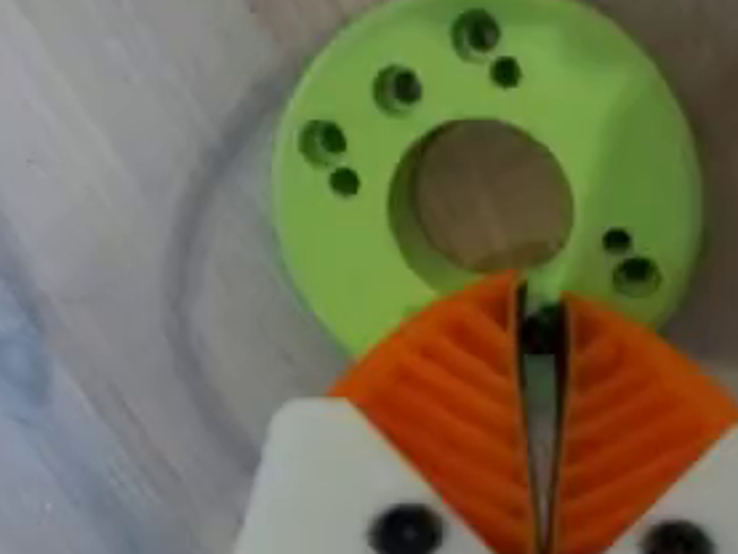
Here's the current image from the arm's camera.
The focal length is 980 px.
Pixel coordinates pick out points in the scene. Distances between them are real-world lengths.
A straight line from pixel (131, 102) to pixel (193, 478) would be 94 mm long.
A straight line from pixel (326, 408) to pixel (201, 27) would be 99 mm long.
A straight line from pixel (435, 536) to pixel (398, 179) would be 86 mm long.
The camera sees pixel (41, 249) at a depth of 248 mm.
